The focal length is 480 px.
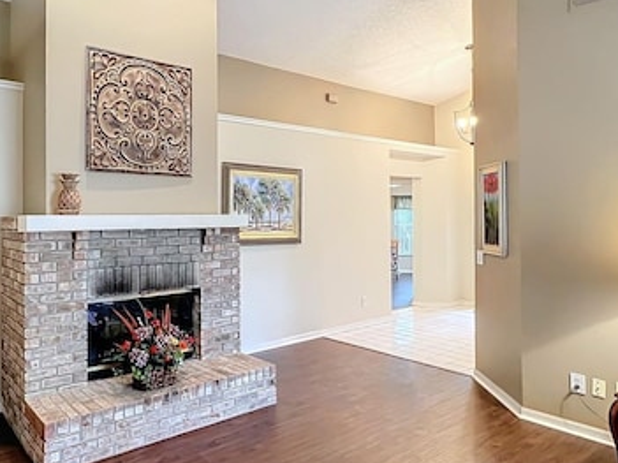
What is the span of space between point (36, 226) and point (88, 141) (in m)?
0.78

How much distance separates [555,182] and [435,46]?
338 cm

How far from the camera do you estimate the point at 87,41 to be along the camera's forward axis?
331 cm

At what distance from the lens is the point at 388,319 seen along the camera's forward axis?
290 inches

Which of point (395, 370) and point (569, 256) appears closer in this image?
point (569, 256)

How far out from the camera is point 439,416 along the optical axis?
158 inches

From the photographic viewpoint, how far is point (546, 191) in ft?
13.0

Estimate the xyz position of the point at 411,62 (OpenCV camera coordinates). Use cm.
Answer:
(130, -232, 697)

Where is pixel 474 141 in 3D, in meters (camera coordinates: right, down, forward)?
(1.47, -0.85, 4.91)

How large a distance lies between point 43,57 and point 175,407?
2.70 m

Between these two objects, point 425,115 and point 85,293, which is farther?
point 425,115

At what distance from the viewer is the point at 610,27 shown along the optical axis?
367 centimetres

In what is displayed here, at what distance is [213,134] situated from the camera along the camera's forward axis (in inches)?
164

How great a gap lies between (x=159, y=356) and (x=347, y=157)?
4.14 metres

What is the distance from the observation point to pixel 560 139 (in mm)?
3878

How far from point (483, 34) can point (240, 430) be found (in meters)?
3.91

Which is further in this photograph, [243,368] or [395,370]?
[395,370]

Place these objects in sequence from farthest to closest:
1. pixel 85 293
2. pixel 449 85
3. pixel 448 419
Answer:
pixel 449 85 → pixel 448 419 → pixel 85 293

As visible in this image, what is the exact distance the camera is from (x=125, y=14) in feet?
11.6

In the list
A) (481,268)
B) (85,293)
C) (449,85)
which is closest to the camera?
(85,293)

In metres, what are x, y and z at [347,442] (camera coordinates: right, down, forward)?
(0.22, 1.45, 3.45)

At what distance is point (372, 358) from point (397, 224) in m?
9.18

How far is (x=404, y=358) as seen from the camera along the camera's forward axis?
5573 millimetres
